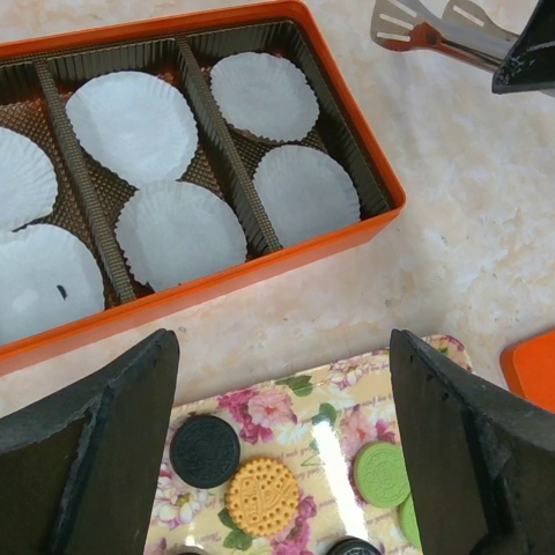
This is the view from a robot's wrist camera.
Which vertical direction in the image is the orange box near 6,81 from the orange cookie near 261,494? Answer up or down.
up

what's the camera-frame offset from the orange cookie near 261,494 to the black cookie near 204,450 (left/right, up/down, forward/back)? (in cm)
3.8 centimetres to the left, 2.9 centimetres up and 0.1 centimetres back

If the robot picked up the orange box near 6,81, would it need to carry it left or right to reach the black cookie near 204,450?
right

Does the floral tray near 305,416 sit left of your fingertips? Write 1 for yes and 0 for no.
0

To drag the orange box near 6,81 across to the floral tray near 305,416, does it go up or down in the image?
down

